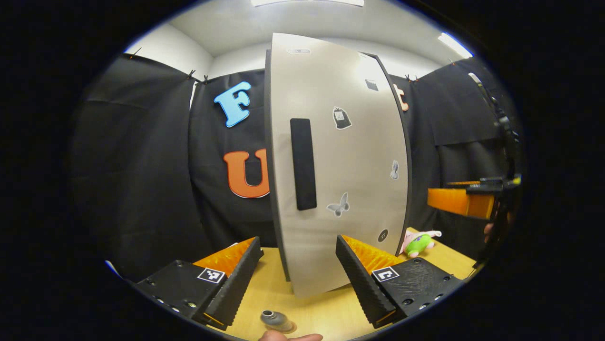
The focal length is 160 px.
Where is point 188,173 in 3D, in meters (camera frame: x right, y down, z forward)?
(-0.653, 0.015, 0.696)

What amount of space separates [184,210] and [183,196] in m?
0.091

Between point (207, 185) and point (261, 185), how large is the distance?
0.340m

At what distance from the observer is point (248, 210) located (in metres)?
0.761

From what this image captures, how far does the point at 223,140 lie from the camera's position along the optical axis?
769 millimetres

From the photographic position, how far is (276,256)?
66.8 cm

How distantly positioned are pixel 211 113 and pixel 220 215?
2.338 feet

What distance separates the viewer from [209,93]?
75.8cm

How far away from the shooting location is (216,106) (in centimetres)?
76.9

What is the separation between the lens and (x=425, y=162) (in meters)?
0.813

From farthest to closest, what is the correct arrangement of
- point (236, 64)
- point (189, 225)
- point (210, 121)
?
point (236, 64) → point (210, 121) → point (189, 225)

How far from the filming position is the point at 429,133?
81.0 centimetres

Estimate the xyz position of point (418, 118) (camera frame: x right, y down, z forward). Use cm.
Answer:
(85.5, -43.7, 81.2)

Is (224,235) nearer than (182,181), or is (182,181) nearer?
(182,181)

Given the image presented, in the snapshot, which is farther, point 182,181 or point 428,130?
point 428,130

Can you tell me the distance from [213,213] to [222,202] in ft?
0.373

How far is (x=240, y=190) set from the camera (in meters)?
0.761

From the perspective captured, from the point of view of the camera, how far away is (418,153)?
2.673ft

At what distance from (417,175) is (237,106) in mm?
1264

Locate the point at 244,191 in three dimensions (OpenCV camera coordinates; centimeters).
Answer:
(-30.7, 12.5, 76.0)

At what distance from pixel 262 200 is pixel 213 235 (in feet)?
1.500

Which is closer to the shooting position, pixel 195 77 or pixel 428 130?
pixel 195 77

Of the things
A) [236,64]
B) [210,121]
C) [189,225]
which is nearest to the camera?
[189,225]
